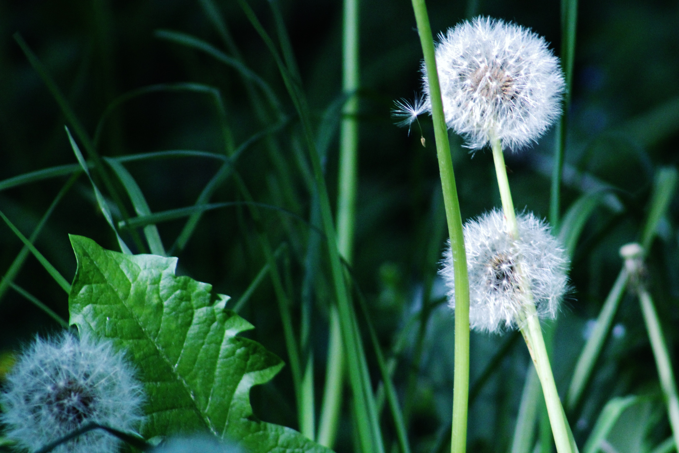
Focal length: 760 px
the surface at (x=251, y=356) depth (cm):
28.5
measured depth of the second dandelion puffball at pixel (x=508, y=271) (cm):
25.2
range to the surface at (x=531, y=72) (cm):
25.9
distance from camera to the surface at (x=175, y=304) (cm):
27.6
distance the surface at (x=175, y=304) to the second dandelion puffball at pixel (x=508, y=271) (cm):
11.9
